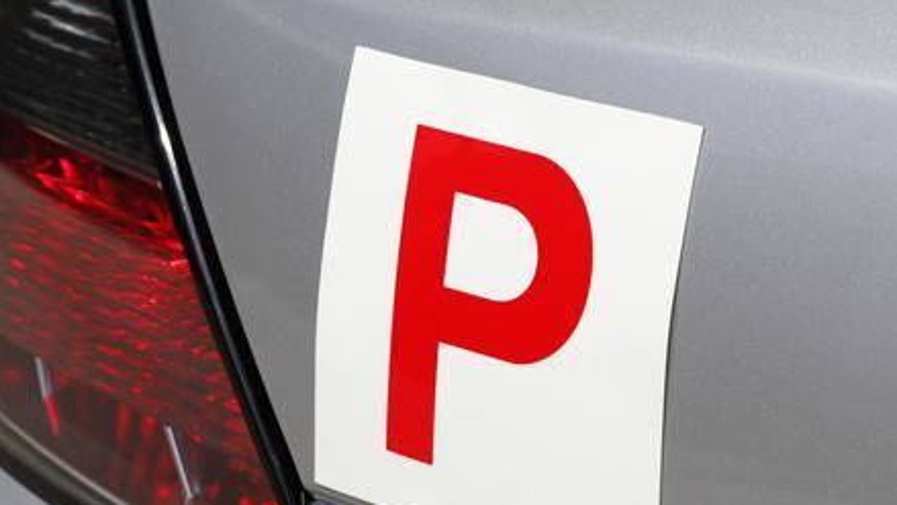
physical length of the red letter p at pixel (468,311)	4 in.
